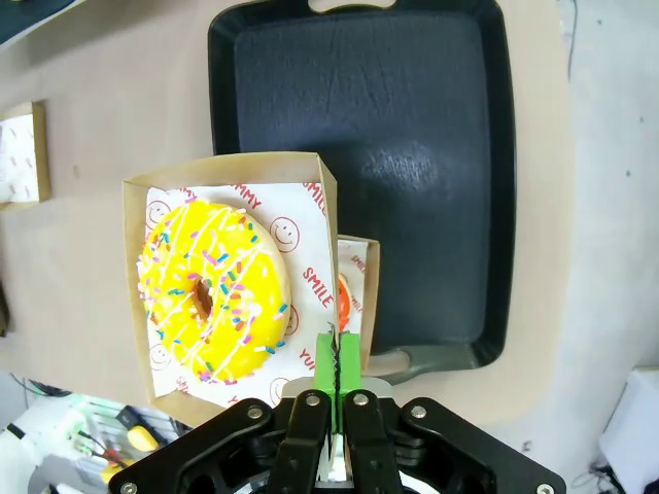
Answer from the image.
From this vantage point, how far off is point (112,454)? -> Maybe 704 millimetres.
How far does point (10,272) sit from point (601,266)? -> Somewhere around 1721 millimetres.
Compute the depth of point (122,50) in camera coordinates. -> Roughly 348 millimetres from the viewpoint.
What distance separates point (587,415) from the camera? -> Roughly 1360 millimetres.
